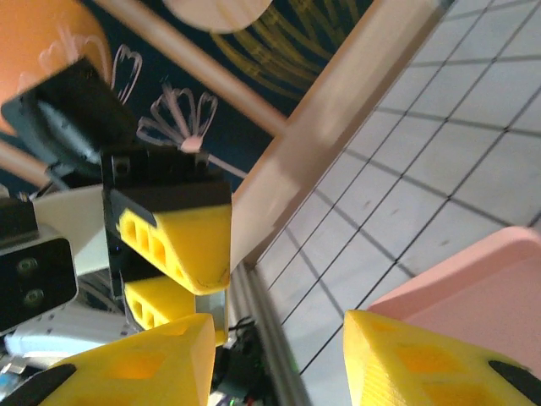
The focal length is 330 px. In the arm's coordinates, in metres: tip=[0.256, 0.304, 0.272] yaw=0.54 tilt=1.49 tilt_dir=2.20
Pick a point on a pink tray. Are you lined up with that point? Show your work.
Pink tray: pixel (473, 279)
Going straight down, the gripper lands: below the image
Offset right in the image ~ 0.008 m
Offset up in the image ~ 0.169 m
Image right, in the arm's axes = (cos(yaw), sin(yaw)) = (cos(0.54), sin(0.54)) = (0.858, 0.514)
Image up, in the arm's axes = (-sin(yaw), cos(yaw)) = (-0.514, 0.858)
Move = offset right * image right + offset up * image up = 0.008 * (0.858, 0.514) + 0.169 * (-0.514, 0.858) = (-0.080, 0.149) m
Target = tip + move = (0.256, 0.304) + (-0.080, 0.149) = (0.176, 0.453) m
Distance to move = sqrt((-0.080)**2 + 0.149**2) = 0.169 m
Lined up (within 0.02 m)? 0.169 >= 0.02, so no
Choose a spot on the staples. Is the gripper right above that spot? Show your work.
Staples: pixel (211, 306)
Going straight down, the gripper lands: below the image
Offset right in the image ~ -0.053 m
Offset up in the image ~ 0.046 m
Image right, in the arm's axes = (cos(yaw), sin(yaw)) = (cos(0.54), sin(0.54)) = (0.858, 0.514)
Image up, in the arm's axes = (-sin(yaw), cos(yaw)) = (-0.514, 0.858)
Move = offset right * image right + offset up * image up = -0.053 * (0.858, 0.514) + 0.046 * (-0.514, 0.858) = (-0.069, 0.012) m
Target = tip + move = (0.256, 0.304) + (-0.069, 0.012) = (0.187, 0.316) m
Distance to move = sqrt((-0.069)**2 + 0.012**2) = 0.070 m
Lined up (within 0.02 m)? 0.070 >= 0.02, so no
